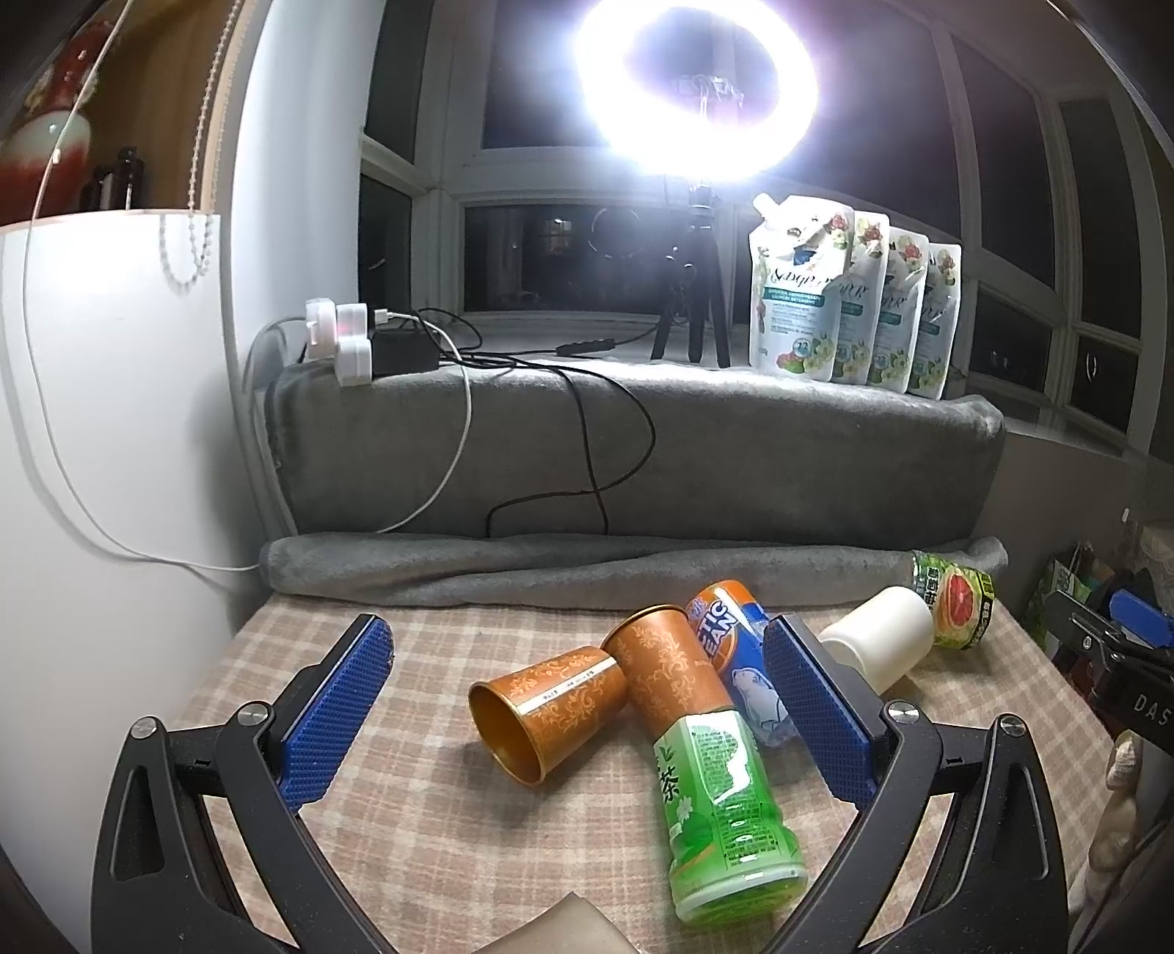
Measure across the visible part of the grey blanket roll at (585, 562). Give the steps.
Actual size ≈ 6.5 cm
Opposite edges: (585, 608), (586, 535)
Size in pixels = √((586 - 585)² + (608 - 535)²) = 73 px
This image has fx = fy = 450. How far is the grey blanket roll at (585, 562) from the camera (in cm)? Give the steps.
Depth = focal length × actual size / size in pixels = 450 × 6.5 / 73 = 40.1 cm
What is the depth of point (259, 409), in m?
0.362
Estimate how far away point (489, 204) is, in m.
0.940
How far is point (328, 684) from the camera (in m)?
0.076
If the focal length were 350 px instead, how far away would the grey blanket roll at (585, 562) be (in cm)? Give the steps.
Depth = focal length × actual size / size in pixels = 350 × 6.5 / 73 = 31.2 cm
